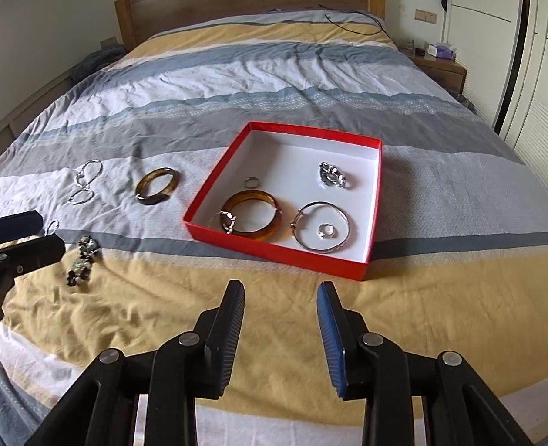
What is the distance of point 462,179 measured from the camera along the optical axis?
329 millimetres

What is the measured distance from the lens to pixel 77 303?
0.832ft

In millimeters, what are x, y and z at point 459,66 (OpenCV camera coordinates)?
(1142, -964, 1150)

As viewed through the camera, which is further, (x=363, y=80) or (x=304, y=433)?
(x=363, y=80)

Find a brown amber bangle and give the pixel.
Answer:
[253,216]

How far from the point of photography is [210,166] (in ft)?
1.311

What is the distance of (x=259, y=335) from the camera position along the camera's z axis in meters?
0.230

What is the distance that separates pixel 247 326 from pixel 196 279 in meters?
0.079

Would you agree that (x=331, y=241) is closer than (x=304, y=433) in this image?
No

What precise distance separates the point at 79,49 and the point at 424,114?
2417 mm

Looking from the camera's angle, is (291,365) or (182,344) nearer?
(182,344)

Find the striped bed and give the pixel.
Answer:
(317, 66)

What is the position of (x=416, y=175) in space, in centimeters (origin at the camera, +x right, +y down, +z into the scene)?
(20.4, -6.7, 34.2)

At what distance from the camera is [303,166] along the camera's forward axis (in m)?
0.377

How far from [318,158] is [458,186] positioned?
21.7 cm

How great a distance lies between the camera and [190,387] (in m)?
0.062

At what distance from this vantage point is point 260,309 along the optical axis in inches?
9.76

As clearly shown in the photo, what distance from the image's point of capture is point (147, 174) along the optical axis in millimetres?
405

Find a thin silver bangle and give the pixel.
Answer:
(324, 227)

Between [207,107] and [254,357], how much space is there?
0.520 m
